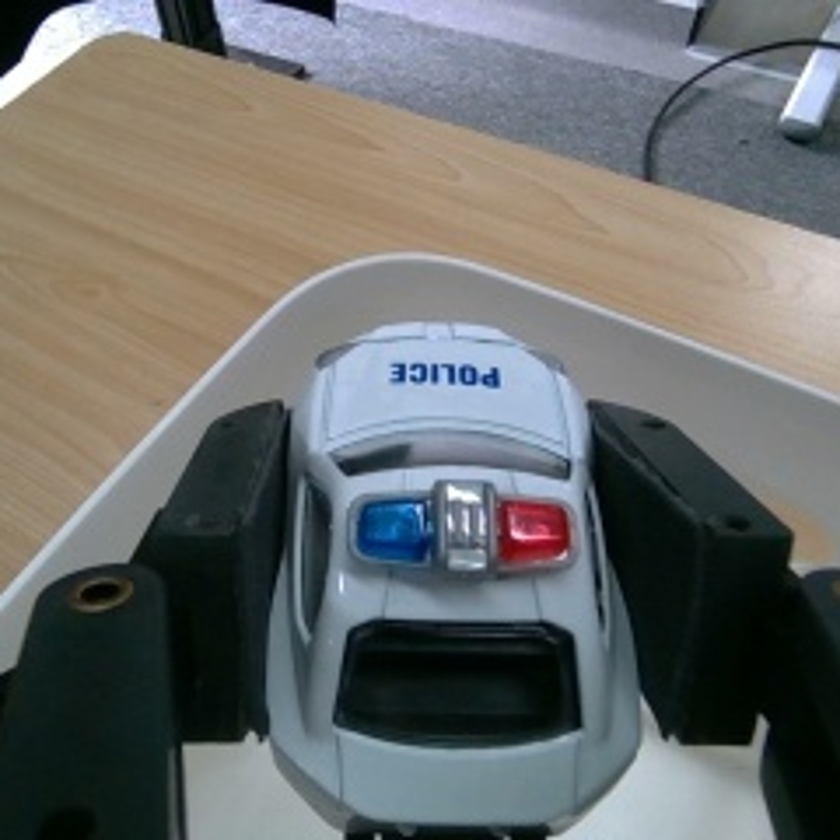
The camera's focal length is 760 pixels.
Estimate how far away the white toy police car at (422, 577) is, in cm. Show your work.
True size: about 3.8 cm
Edges: (281, 577), (610, 577)
Size in pixels = 610 - 281 = 329 px
Distance from the camera = focal length * true size / size in pixels = 760 * 3.8 / 329 = 8.8 cm
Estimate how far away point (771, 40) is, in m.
1.54
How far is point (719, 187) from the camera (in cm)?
132.9
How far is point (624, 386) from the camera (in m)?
0.17
